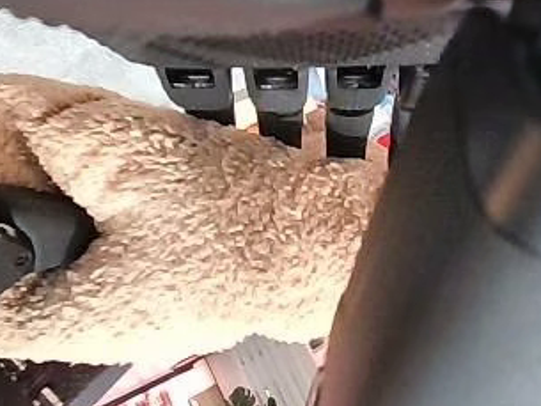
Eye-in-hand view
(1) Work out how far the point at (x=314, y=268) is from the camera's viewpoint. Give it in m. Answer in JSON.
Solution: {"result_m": 0.126}
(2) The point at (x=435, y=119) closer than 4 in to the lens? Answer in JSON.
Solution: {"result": true}
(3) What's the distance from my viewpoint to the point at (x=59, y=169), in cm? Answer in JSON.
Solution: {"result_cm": 12.2}
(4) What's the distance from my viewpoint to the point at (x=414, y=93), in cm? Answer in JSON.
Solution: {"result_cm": 12.1}
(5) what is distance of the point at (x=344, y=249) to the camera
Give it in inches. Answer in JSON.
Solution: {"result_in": 5.0}
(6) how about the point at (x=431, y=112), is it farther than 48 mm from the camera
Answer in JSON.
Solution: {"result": true}
